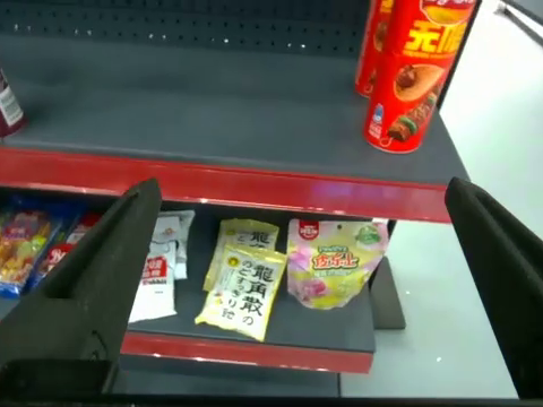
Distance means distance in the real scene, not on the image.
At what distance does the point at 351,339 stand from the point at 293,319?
0.118m

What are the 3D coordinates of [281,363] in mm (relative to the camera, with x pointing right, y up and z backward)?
(18, -313, -725)

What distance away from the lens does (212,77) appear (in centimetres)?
53.0

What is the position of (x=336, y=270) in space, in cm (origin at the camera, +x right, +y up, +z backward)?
(12.0, -12.5, -69.0)

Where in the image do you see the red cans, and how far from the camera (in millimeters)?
[403,78], 356 millimeters

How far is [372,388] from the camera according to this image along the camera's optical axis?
1207 mm

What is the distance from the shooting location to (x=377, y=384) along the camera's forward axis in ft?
4.005

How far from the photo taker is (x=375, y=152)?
1.352ft

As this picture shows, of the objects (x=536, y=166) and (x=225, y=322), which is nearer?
(x=225, y=322)

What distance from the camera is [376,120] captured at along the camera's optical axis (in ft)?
1.318

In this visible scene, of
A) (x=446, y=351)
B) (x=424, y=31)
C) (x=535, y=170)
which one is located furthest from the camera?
(x=535, y=170)

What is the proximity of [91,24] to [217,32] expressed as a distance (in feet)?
0.671

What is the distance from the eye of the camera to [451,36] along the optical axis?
33.0 centimetres

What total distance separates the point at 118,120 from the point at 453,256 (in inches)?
59.50

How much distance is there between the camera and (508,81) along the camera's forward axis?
2488 millimetres

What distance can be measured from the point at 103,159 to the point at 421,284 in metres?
1.383

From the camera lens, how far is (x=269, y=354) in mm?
715

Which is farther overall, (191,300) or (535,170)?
(535,170)
